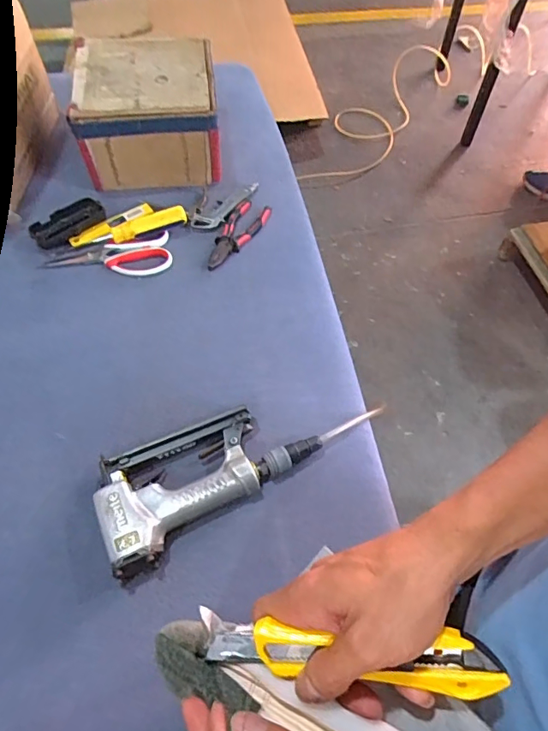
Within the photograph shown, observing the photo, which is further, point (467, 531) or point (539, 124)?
point (539, 124)

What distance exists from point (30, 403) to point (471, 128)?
76.11 inches

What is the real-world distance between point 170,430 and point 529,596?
40.1 centimetres

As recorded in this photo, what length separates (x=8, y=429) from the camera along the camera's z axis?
1.880 ft

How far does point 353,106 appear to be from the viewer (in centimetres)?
228.6

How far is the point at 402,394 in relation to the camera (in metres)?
1.467

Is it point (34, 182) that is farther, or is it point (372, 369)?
point (372, 369)

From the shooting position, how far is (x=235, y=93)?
938 millimetres

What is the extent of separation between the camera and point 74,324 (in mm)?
658

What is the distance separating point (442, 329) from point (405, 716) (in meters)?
1.461

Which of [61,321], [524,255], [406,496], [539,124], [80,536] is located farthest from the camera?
[539,124]

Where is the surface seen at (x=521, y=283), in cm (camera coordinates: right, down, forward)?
(87.2, -28.8, 169.2)

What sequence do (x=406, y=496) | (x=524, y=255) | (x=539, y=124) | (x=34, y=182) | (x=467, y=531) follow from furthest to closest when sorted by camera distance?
(x=539, y=124) → (x=524, y=255) → (x=406, y=496) → (x=34, y=182) → (x=467, y=531)

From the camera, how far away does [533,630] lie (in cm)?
29.1

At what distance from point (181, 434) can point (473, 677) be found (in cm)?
37.8

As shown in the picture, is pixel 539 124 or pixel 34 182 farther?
pixel 539 124

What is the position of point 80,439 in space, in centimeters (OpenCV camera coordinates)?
(-22.9, 8.8, 57.1)

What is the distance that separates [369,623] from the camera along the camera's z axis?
249mm

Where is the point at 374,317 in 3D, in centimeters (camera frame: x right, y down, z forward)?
(33.9, -16.3, 162.1)

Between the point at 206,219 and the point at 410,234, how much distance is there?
49.53 inches

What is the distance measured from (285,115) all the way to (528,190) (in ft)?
4.092

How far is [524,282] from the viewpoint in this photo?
1.685 metres

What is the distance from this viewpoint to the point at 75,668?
0.447m
